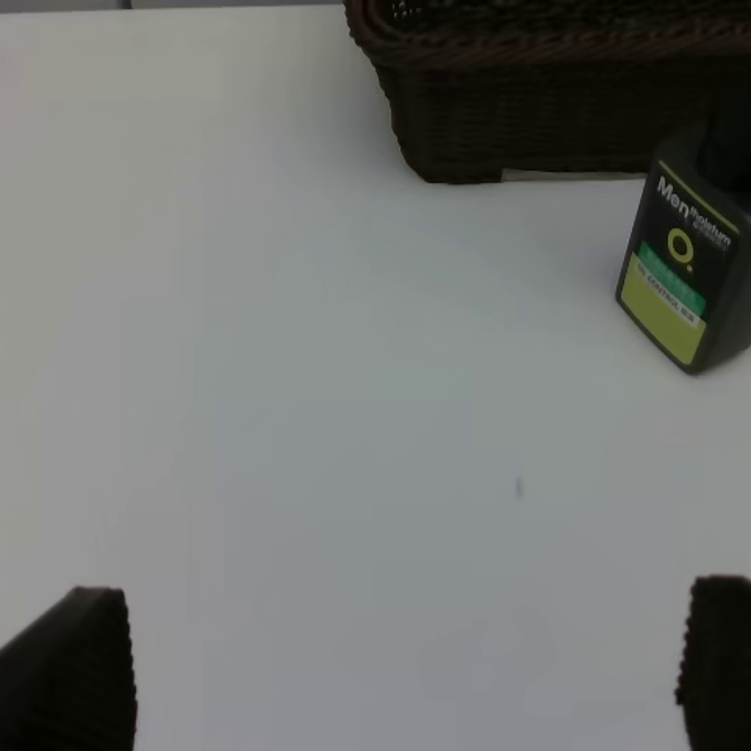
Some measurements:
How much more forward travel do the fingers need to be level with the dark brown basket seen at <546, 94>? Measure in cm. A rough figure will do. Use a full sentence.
Along the tool axis, the dark brown basket seen at <546, 94> sits beyond the tool tip by 38 cm.
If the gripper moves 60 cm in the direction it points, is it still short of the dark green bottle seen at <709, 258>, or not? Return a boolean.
False
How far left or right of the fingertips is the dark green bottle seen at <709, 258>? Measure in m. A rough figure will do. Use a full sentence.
The side offset from the fingertips to the dark green bottle seen at <709, 258> works out to 0.13 m right.
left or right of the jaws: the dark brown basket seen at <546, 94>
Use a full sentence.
The side of the gripper that the dark brown basket seen at <546, 94> is on is the right.
